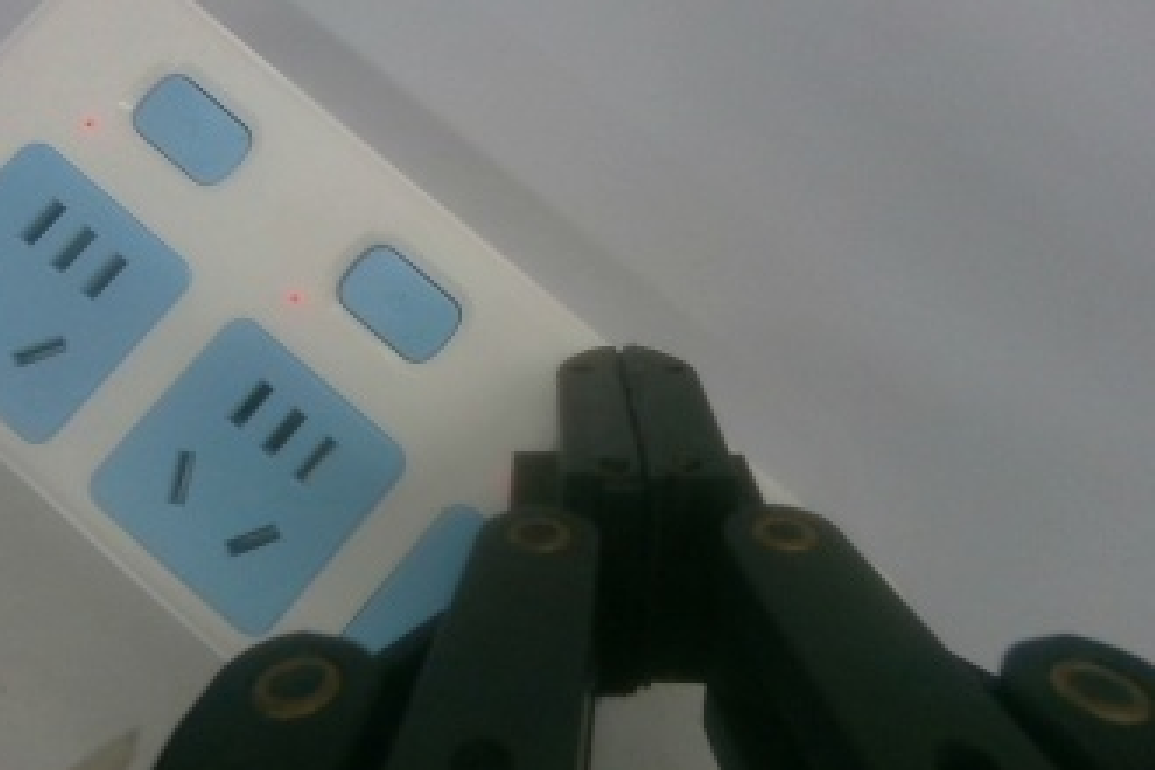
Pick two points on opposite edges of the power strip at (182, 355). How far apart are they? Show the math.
True size ~ 6.9 cm
Opposite edges: (54, 506), (361, 147)
Size in pixels = sqrt((361 - 54)**2 + (506 - 147)**2) = 472 px
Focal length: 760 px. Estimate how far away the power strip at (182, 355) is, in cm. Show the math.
Depth = focal length * true size / size in pixels = 760 * 6.9 / 472 = 11.1 cm
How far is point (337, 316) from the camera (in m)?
0.112
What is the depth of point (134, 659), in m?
0.135
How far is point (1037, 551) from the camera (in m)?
0.141
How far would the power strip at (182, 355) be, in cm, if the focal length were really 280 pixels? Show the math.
Depth = focal length * true size / size in pixels = 280 * 6.9 / 472 = 4.1 cm
